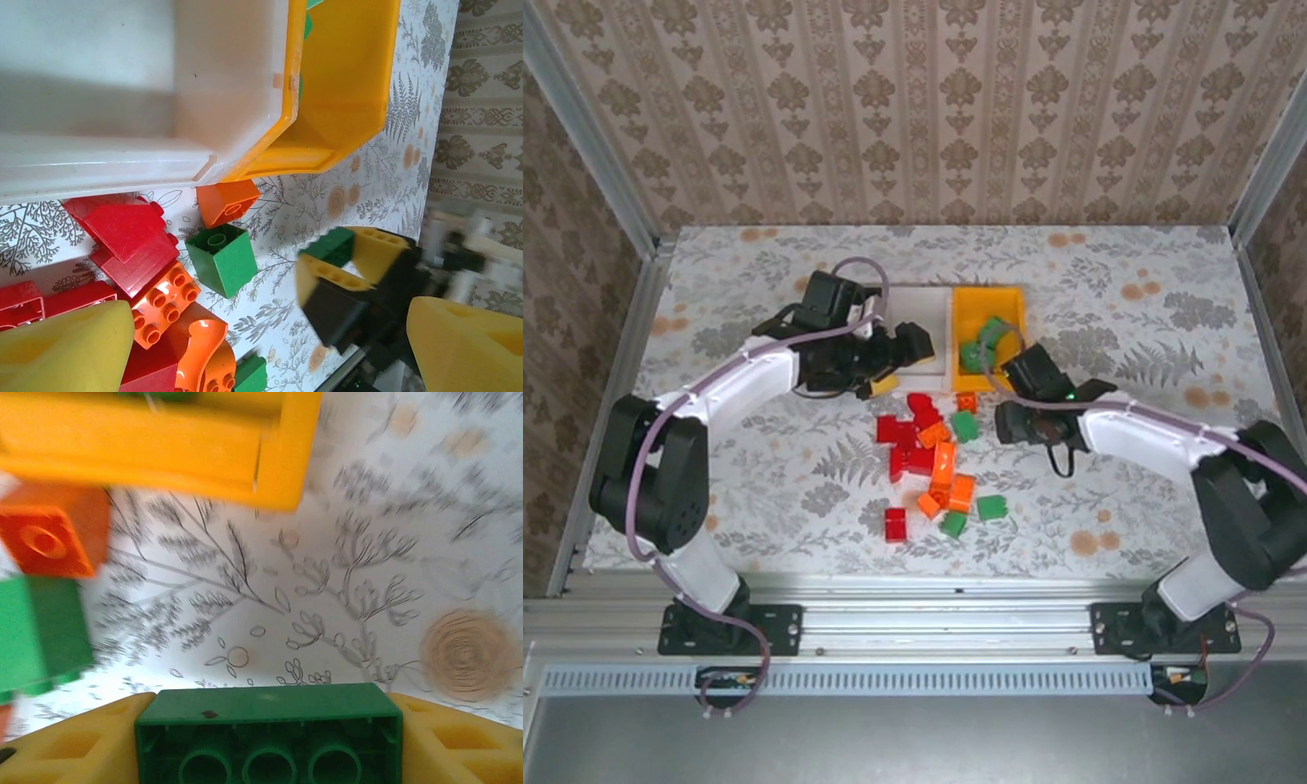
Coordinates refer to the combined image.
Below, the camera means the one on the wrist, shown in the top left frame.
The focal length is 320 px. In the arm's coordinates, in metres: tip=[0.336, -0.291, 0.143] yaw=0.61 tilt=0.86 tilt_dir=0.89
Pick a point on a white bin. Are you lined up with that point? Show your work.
White bin: at (106, 155)
Going straight down, the gripper lands at: (124, 238)
Offset right in the picture ≈ -0.008 m
Offset up in the picture ≈ 0.042 m
Picture right, in the arm's axes = (cos(yaw), sin(yaw)) = (cos(0.61), sin(0.61)) = (0.820, 0.573)
Picture up, in the arm's axes = (-sin(yaw), cos(yaw)) = (-0.573, 0.820)
Move = offset right × picture right + offset up × picture up = -0.008 × (0.820, 0.573) + 0.042 × (-0.573, 0.820) = (-0.031, 0.030) m
New position = tip + move = (0.336, -0.291) + (-0.031, 0.030) = (0.305, -0.261) m
Length of the move = √((-0.031)² + 0.030²) = 0.043 m
Lined up (within 0.02 m)? 0.043 ≥ 0.02, so no
